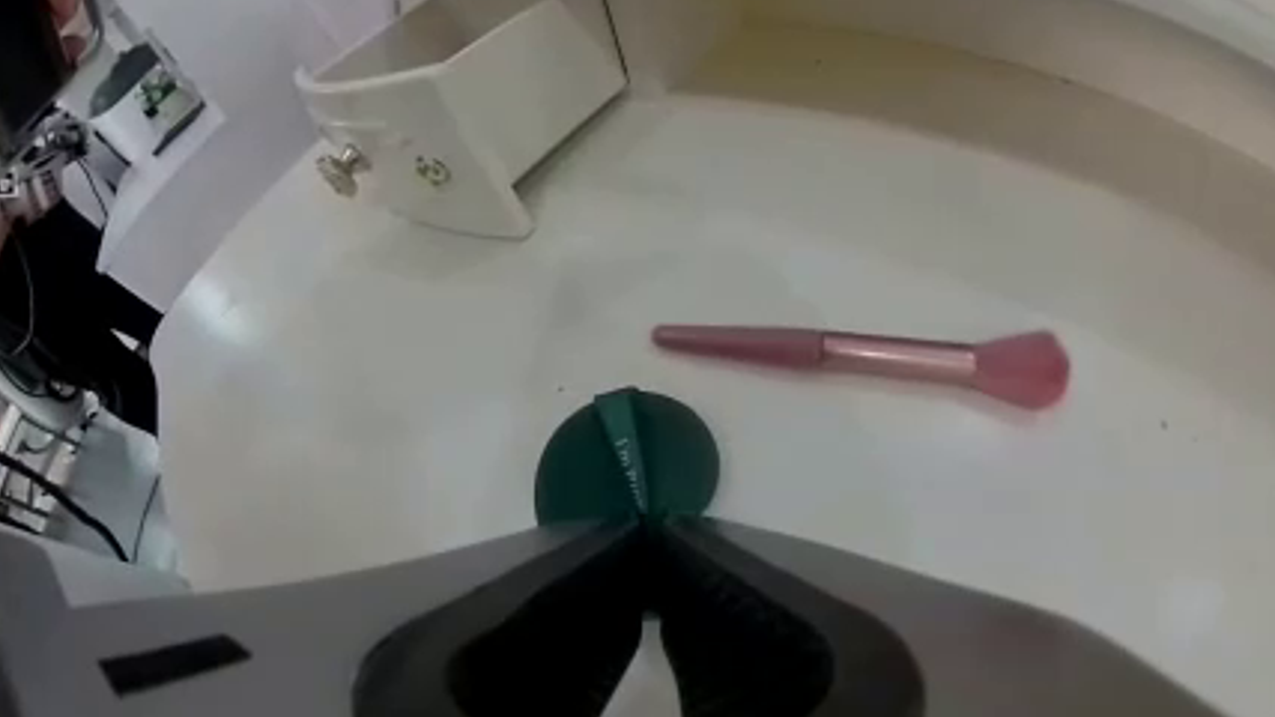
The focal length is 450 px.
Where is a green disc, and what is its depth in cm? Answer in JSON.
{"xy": [631, 455], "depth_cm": 10.2}
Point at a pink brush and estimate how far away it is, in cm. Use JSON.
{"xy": [1022, 371], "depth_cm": 9.8}
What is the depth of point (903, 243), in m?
0.14
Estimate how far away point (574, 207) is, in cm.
18.6
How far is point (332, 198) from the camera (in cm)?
25.5
